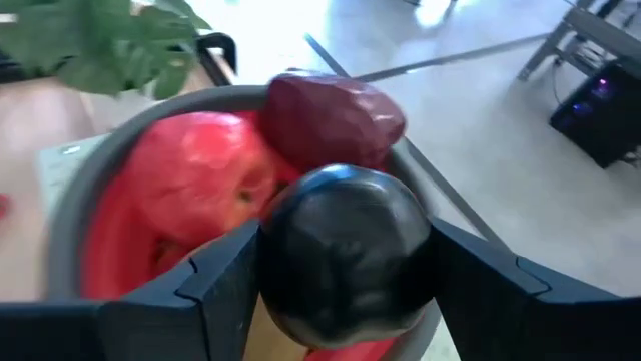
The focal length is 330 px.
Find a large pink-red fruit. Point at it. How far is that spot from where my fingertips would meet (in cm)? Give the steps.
Where the fingertips would meet: pixel (350, 233), depth ≈ 10.9 cm
Large pink-red fruit: pixel (201, 175), depth ≈ 15.6 cm
Forward = object depth - fingertip depth = 15.6 - 10.9 = 4.7 cm
Right of the fingertips ≈ -6.6 cm
Down from the fingertips ≈ -1.9 cm
Distance = sqrt(forward^2 + right^2 + down^2) = sqrt(4.7^2 + (-6.6)^2 + (-1.9)^2) = 8.3 cm
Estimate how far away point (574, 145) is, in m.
2.181
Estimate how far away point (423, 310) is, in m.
0.094
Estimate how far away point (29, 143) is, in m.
0.407
